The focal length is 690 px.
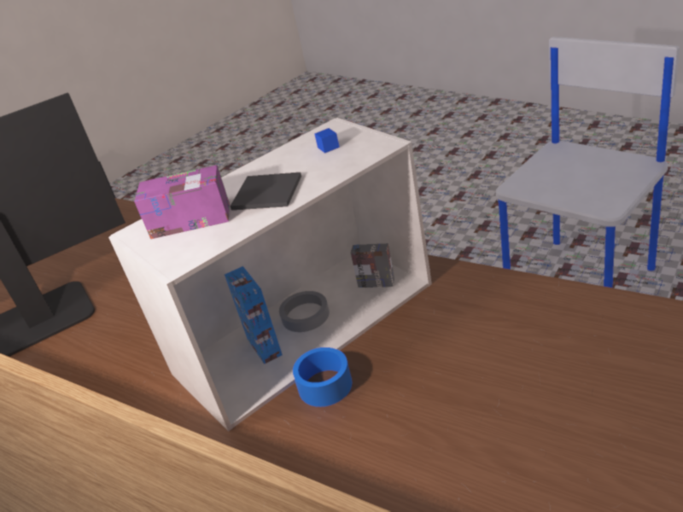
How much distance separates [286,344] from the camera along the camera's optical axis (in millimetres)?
1297

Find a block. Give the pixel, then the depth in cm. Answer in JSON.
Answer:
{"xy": [327, 140], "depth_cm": 121.3}

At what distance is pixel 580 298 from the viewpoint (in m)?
1.261

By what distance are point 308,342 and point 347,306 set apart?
11.7 centimetres

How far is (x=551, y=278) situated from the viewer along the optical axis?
52.02 inches

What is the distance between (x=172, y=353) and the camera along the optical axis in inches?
47.23

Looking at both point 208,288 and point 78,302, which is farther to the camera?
point 78,302

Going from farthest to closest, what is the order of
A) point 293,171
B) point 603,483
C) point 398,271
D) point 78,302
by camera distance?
point 78,302 → point 398,271 → point 293,171 → point 603,483

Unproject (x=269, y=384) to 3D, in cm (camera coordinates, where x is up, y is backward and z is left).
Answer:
(-22.8, -121.8, 12.8)

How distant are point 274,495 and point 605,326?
710mm

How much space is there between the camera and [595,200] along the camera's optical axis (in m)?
2.195

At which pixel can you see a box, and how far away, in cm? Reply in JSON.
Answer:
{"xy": [372, 265], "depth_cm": 135.5}

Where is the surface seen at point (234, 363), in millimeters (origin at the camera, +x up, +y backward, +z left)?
(-201, -1280, 200)

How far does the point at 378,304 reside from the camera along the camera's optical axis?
134.3cm

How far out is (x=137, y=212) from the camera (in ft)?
6.114

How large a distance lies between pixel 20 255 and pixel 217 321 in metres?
0.456

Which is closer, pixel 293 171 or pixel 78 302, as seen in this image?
pixel 293 171

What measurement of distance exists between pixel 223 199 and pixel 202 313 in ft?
0.987

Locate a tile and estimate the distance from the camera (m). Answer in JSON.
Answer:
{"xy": [266, 191], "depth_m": 1.130}

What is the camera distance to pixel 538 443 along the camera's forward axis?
3.354ft
